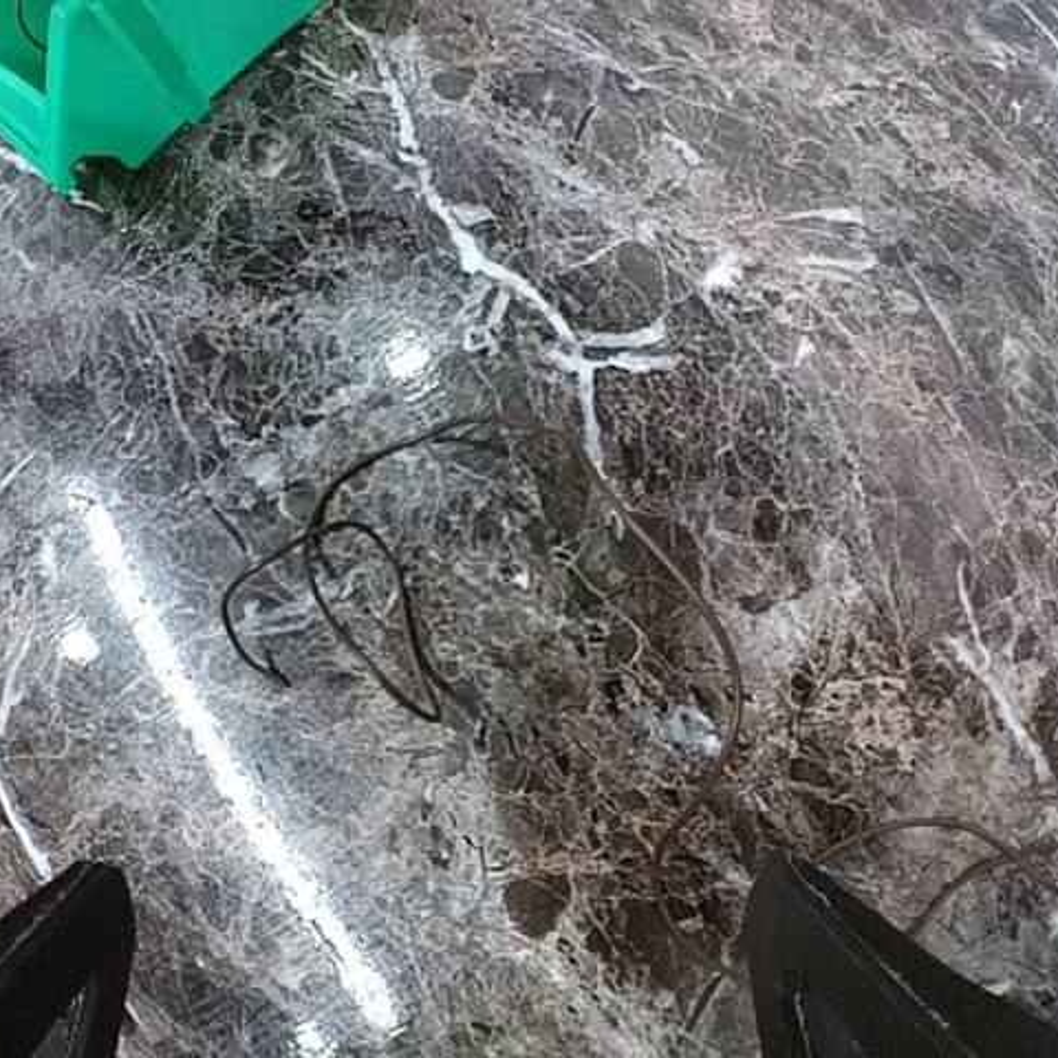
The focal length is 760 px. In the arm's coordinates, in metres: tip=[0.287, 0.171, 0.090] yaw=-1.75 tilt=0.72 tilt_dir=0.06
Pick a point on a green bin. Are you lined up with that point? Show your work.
Green bin: at (76, 78)
Where the gripper would land if it went straight down: (508, 831)
Gap right in the picture ≈ -0.124 m
Gap up in the picture ≈ 0.217 m
Picture right, in the arm's axes = (cos(yaw), sin(yaw)) = (cos(-1.75), sin(-1.75)) = (-0.178, -0.984)
Picture up, in the arm's axes = (-sin(yaw), cos(yaw)) = (0.984, -0.178)
Move = gap right × picture right + gap up × picture up = -0.124 × (-0.178, -0.984) + 0.217 × (0.984, -0.178) = (0.236, 0.083) m
New position = tip + move = (0.287, 0.171) + (0.236, 0.083) = (0.523, 0.254) m
Length of the move = √(0.236² + 0.083²) = 0.250 m
Lined up (within 0.02 m)? 0.250 ≥ 0.02, so no
